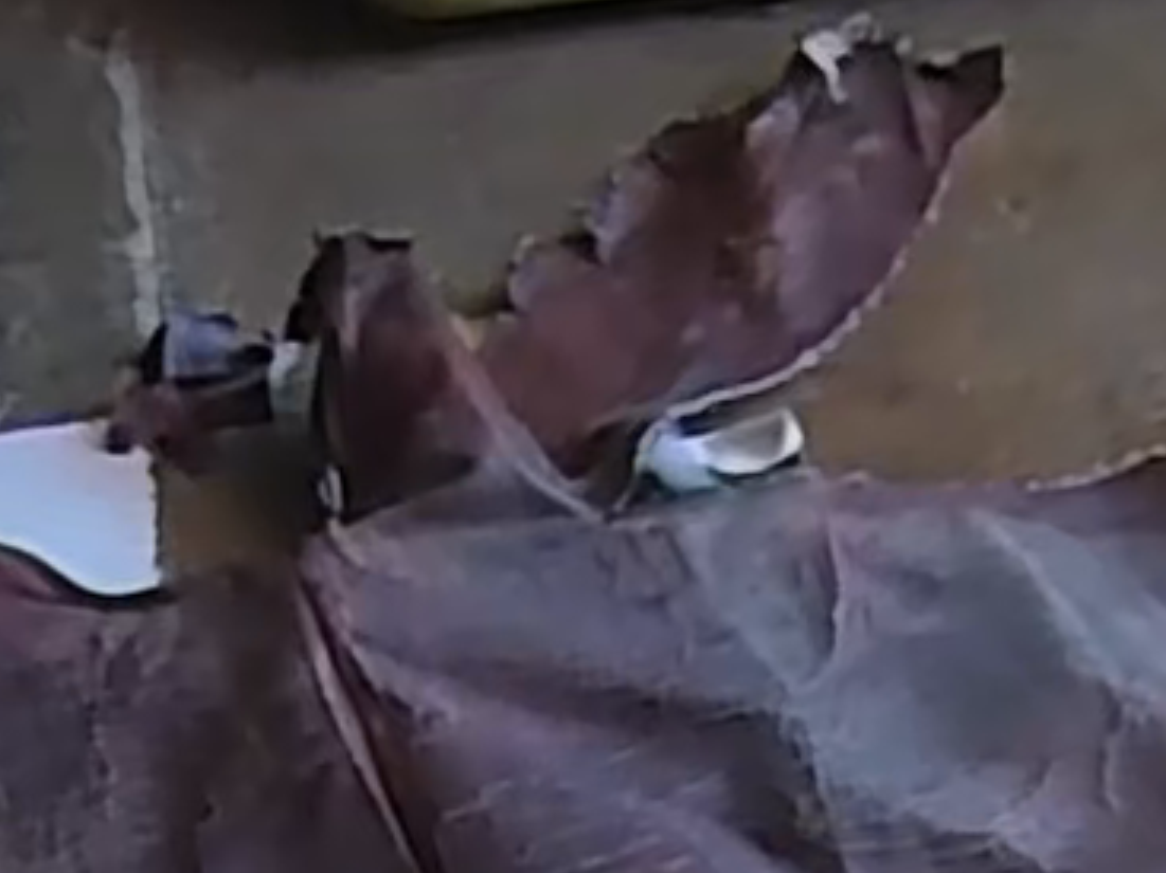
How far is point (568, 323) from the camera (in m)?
0.778
